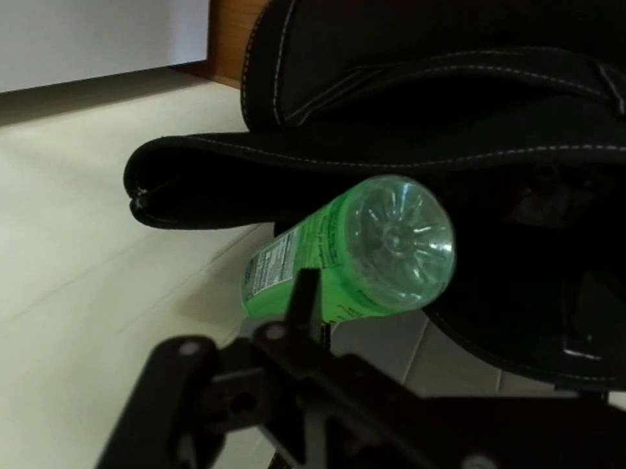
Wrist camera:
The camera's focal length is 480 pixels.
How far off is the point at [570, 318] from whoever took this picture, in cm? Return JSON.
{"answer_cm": 33.7}
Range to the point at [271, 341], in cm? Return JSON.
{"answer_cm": 11.3}
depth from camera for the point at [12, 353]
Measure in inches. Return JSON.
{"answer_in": 15.9}
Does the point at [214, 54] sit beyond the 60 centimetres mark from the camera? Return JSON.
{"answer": true}
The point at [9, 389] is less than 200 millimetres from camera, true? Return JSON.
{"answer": false}
